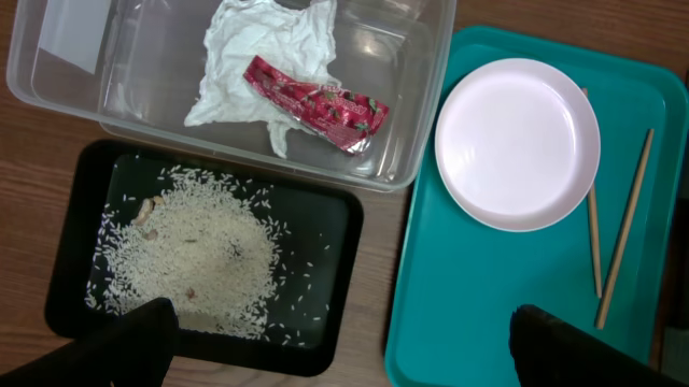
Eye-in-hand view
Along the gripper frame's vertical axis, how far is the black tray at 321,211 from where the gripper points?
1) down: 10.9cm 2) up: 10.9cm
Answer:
1
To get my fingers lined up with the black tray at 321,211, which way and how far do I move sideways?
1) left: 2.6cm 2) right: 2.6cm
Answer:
1
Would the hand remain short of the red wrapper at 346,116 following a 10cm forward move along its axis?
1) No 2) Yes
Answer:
2
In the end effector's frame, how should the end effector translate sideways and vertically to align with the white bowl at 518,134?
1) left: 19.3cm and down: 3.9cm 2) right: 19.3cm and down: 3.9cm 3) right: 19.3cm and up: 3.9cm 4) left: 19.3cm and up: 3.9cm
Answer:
2
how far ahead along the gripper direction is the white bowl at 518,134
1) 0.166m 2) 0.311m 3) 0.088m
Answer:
2
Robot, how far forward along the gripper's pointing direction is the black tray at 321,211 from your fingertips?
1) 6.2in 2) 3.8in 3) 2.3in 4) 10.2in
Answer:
4
